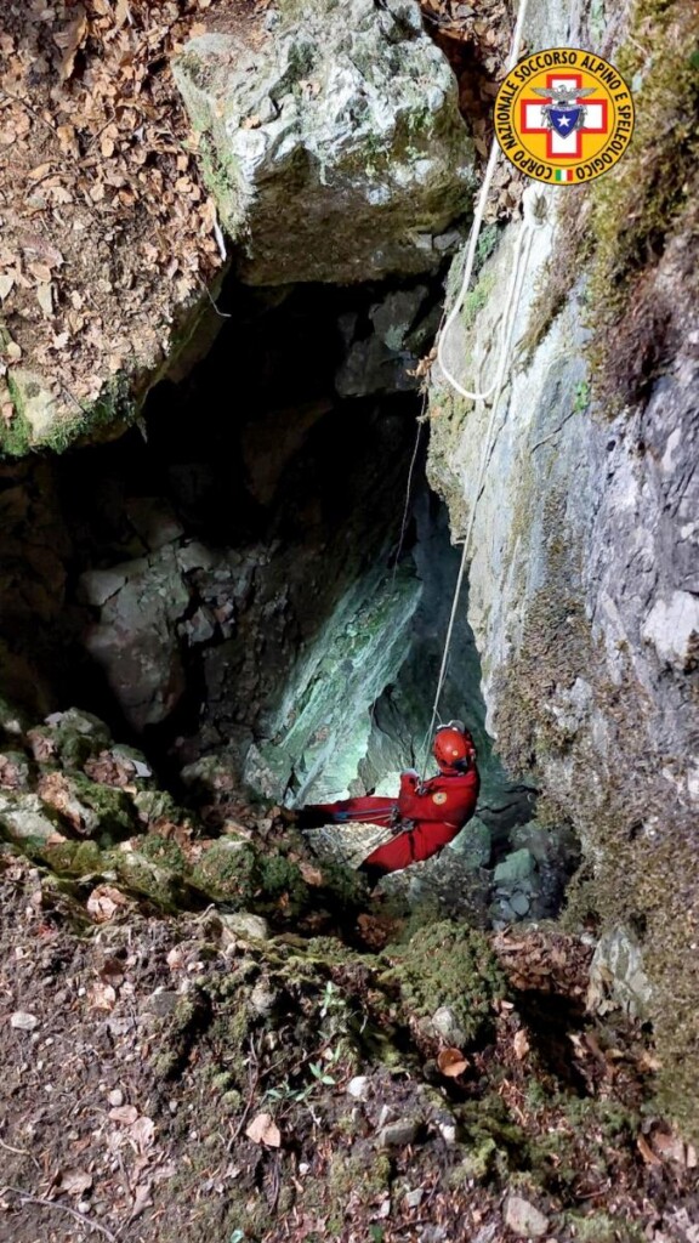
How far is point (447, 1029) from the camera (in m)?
2.55
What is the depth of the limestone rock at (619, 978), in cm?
290.6
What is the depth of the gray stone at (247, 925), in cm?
316.4
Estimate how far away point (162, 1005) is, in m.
2.44
